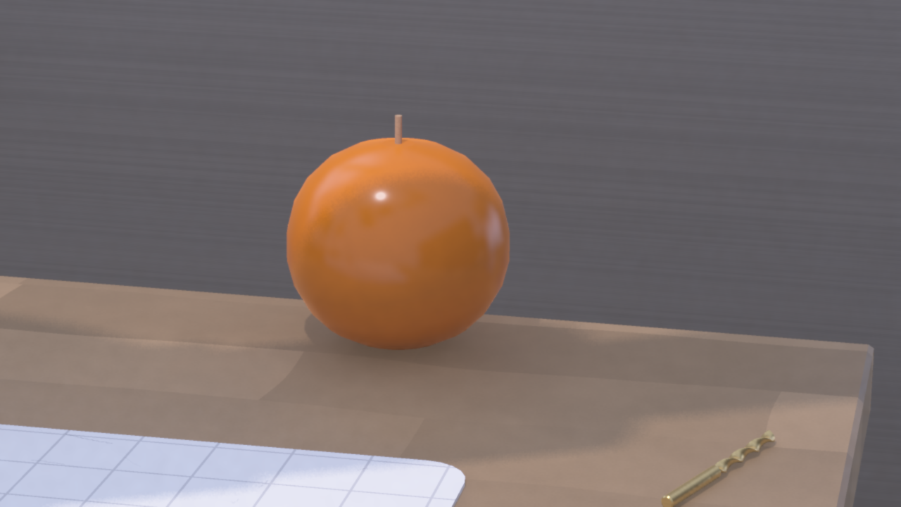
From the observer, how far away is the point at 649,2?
105.0 cm

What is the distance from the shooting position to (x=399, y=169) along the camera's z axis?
86.0cm

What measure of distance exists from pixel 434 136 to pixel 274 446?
31.6cm

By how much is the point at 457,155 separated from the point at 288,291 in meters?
0.262

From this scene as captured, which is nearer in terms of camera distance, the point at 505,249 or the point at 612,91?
the point at 505,249

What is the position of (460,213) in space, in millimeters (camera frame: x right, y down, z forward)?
(3, -14, 858)

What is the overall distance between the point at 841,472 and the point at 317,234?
20.4cm

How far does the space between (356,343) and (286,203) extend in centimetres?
22.7

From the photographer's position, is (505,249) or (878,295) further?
(878,295)

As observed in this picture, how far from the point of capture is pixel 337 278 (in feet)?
2.813

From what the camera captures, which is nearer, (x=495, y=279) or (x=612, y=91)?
(x=495, y=279)

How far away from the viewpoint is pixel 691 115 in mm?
1060

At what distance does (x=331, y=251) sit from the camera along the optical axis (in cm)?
85.6

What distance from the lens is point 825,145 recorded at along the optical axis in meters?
1.051

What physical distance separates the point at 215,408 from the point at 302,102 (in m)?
0.293

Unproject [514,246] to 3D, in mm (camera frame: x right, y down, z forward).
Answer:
(28, -3, 1096)

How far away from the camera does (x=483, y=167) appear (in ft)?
3.570

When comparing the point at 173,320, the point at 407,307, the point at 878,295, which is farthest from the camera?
the point at 878,295

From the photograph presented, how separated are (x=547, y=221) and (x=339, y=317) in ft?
0.785

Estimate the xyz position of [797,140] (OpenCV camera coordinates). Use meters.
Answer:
(0.149, -0.049, 1.053)

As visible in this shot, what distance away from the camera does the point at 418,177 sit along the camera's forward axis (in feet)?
2.816

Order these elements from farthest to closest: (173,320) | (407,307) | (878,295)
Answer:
(878,295), (173,320), (407,307)

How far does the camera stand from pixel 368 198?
85.4cm
